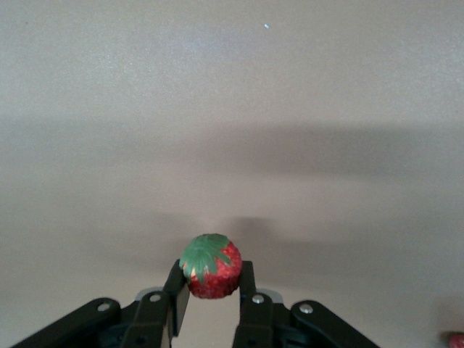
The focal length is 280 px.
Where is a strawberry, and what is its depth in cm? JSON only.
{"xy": [210, 262], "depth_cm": 13.4}
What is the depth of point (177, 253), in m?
0.200
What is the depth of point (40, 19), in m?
0.170
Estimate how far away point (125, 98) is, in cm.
17.6
